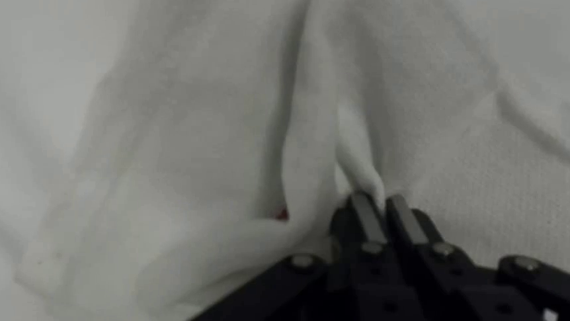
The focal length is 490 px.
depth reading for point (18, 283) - 178 millimeters.
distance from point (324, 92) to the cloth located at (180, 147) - 53 millimeters.
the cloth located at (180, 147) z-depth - 167 millimeters.
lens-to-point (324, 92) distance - 156 millimeters.
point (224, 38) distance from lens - 159 millimeters.
